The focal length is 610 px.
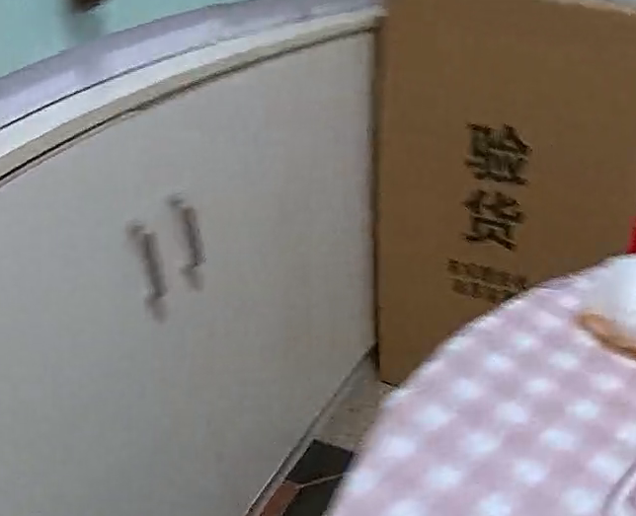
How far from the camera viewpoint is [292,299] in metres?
0.97

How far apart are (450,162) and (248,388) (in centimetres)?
48.8

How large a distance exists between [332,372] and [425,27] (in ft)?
2.12

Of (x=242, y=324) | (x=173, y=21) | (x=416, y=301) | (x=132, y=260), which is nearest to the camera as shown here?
(x=132, y=260)

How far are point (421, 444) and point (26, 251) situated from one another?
0.45 metres

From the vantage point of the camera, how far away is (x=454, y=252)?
1.07 metres

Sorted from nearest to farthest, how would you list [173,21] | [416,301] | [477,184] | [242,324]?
1. [173,21]
2. [242,324]
3. [477,184]
4. [416,301]

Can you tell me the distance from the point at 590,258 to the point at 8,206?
0.85 m

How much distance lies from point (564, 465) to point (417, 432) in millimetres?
62

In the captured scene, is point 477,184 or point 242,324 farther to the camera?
point 477,184

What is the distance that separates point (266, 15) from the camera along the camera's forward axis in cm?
88.9

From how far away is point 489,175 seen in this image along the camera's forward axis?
3.190 feet

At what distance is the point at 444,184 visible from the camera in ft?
3.36

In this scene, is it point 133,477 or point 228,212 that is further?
point 228,212

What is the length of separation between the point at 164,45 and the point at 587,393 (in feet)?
2.25

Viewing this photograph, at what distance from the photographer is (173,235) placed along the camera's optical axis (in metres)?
0.71

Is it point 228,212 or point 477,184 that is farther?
point 477,184

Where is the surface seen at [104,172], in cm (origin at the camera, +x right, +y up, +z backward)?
(-22.2, 9.8, -60.0)

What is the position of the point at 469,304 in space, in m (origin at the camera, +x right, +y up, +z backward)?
(0.279, -0.084, -1.097)

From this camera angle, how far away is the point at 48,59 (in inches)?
24.00

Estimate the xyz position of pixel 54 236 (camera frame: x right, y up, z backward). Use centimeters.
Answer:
(-25.8, 3.6, -55.9)

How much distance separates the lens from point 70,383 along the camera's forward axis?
1.968 ft

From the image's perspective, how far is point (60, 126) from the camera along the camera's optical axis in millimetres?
539
